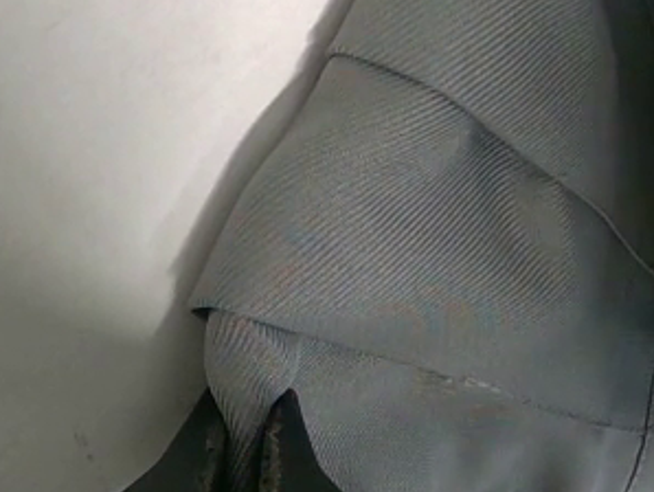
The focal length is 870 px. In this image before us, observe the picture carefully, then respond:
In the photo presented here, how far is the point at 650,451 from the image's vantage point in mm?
216

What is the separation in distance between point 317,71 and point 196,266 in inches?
1.45

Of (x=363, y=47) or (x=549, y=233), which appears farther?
(x=549, y=233)

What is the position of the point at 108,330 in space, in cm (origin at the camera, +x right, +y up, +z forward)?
(-3.2, -1.2, 12.5)

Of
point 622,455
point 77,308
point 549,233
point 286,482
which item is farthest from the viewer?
point 622,455

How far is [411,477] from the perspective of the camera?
0.564 feet

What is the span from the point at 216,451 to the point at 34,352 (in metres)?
0.03

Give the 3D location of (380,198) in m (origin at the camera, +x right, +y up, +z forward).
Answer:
(0.008, 0.007, 0.139)

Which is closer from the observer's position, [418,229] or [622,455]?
[418,229]

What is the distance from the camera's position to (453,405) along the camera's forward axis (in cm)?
16.9

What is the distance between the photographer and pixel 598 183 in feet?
0.56

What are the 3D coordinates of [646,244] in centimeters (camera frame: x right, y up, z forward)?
(6.9, 0.0, 18.9)

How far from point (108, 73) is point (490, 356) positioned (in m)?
0.09

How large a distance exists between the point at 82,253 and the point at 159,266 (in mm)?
14

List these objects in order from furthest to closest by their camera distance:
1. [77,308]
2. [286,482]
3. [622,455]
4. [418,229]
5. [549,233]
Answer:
[622,455], [549,233], [418,229], [77,308], [286,482]

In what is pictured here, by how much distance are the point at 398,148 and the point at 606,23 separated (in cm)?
5.1

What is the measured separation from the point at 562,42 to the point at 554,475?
0.10 m

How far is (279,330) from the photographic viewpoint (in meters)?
0.14

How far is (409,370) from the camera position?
157 mm

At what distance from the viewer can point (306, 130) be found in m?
0.14

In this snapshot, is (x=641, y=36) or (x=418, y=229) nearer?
(x=418, y=229)

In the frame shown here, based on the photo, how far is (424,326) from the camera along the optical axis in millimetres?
153

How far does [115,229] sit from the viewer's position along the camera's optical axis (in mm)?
120
